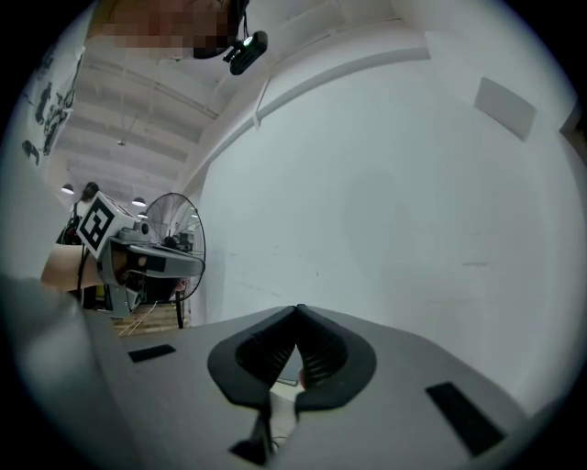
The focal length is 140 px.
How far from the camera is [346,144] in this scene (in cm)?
48.4

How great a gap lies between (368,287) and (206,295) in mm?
1222

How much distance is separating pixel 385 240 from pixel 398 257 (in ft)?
0.204

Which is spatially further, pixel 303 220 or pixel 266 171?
pixel 266 171

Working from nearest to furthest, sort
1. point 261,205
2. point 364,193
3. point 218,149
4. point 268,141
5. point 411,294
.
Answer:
point 411,294 → point 364,193 → point 261,205 → point 268,141 → point 218,149

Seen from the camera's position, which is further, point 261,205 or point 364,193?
point 261,205

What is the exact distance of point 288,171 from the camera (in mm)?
650

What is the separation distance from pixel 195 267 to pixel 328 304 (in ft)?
1.351

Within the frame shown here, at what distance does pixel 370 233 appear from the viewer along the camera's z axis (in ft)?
1.297

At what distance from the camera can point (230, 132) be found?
1.198 meters

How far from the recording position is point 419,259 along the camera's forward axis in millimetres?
301

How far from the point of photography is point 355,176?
0.448m

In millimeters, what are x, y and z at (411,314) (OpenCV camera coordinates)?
(321, 217, 283)

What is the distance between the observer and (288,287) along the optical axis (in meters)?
0.540

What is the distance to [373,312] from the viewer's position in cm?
34.6

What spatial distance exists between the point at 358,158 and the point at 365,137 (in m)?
0.106

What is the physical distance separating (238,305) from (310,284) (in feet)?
1.672

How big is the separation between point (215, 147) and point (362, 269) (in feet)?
6.643

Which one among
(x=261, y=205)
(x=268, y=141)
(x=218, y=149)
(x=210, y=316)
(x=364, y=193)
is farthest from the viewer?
(x=218, y=149)

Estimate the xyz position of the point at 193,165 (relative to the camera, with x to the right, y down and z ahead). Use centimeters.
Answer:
(-194.8, -134.4, 215.8)

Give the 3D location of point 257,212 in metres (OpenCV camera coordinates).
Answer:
(-0.203, -0.126, 0.740)

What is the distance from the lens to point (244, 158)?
38.47 inches

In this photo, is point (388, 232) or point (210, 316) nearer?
point (388, 232)
